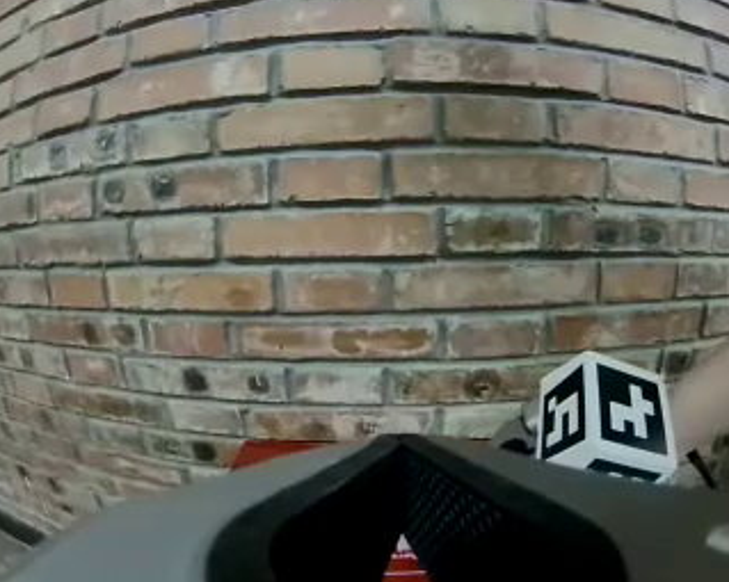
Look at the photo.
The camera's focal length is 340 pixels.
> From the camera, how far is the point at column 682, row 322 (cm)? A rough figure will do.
Somewhere near 35 centimeters.
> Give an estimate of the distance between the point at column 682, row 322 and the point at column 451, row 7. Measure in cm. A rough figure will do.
The distance is about 48 centimeters.
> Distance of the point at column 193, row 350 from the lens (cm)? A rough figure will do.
Around 41 centimeters.
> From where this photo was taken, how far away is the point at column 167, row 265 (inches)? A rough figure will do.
It's about 15 inches away.
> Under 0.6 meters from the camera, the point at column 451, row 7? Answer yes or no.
Yes
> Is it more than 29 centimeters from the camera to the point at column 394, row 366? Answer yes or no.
Yes
